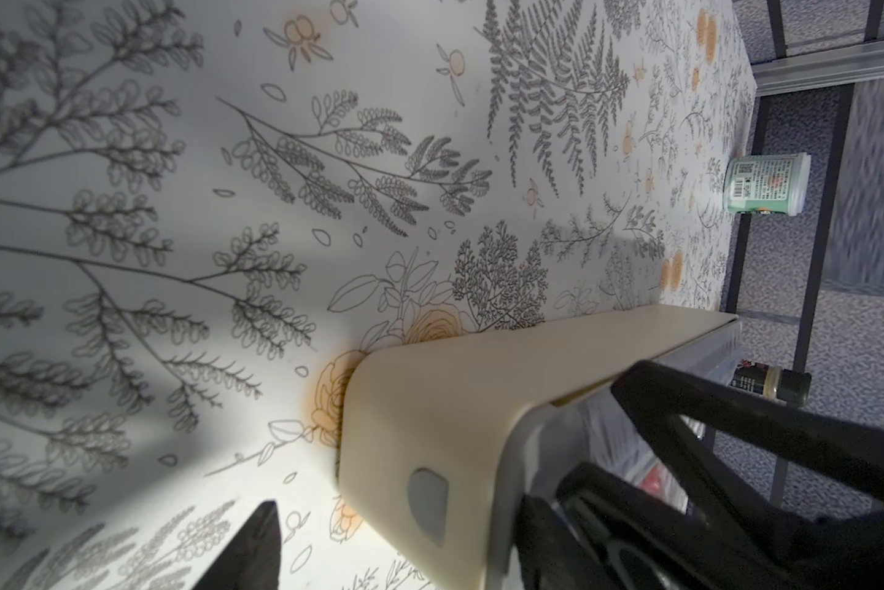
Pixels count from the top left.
Operator: What three-part shift, in the hand's frame, reaches the box at <471, 402>? A rough figure will do.
Robot: Right: 2 cm; up: 2 cm; forward: 2 cm
